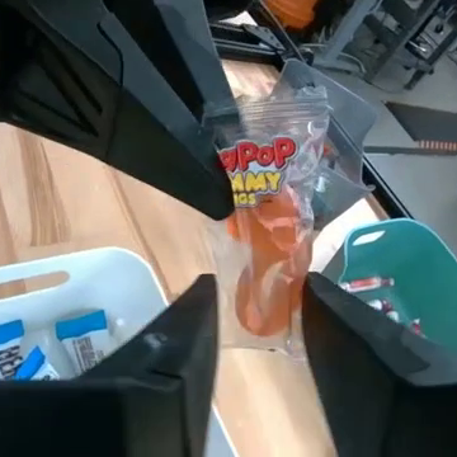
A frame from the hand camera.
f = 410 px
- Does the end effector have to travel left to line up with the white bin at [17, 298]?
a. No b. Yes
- b
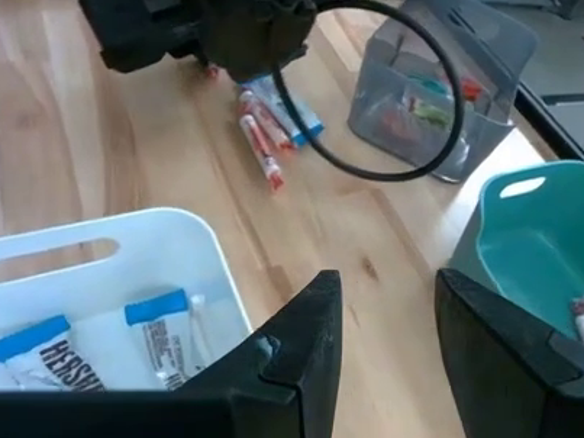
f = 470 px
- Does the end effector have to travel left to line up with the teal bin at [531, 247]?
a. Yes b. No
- b
